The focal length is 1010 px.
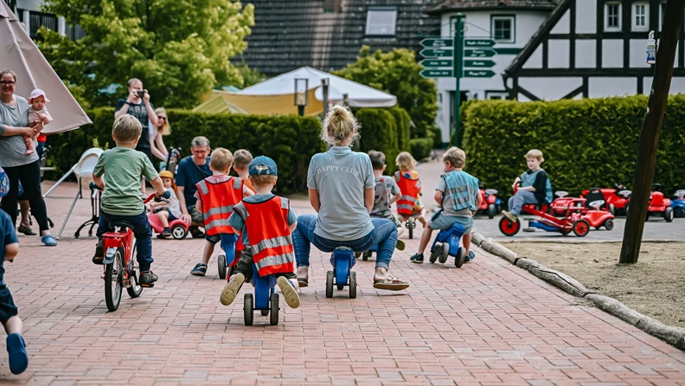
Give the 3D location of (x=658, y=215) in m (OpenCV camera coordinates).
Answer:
(5.69, 0.40, 18.16)

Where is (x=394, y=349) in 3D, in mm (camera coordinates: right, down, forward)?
(363, 1083, 7000)

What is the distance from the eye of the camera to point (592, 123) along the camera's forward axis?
19.8 metres

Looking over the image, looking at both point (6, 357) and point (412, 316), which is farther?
point (412, 316)

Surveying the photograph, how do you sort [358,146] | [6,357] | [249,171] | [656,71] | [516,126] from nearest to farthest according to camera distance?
[6,357] → [249,171] → [656,71] → [516,126] → [358,146]

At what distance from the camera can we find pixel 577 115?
19.8 meters

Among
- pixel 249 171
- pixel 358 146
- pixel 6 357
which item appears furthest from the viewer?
pixel 358 146

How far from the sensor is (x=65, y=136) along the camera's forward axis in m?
24.2

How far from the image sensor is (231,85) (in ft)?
117

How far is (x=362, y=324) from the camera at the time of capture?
7.95 m

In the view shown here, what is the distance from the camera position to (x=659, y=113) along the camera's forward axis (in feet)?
35.7

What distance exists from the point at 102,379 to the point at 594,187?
15.4 m

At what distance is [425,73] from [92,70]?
416 inches

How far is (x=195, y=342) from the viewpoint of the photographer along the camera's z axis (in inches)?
281

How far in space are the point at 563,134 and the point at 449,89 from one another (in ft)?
99.3

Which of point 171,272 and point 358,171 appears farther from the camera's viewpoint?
point 171,272

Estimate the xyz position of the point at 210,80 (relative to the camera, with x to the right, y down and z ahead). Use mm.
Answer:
(-3762, -3219, 28781)

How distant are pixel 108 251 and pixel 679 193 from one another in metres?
13.5

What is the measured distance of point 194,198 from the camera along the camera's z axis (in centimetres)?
1288

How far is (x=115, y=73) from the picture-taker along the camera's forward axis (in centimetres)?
2800

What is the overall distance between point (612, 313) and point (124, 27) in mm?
21008

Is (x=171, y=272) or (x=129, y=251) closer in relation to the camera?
(x=129, y=251)

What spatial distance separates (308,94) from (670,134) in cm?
979
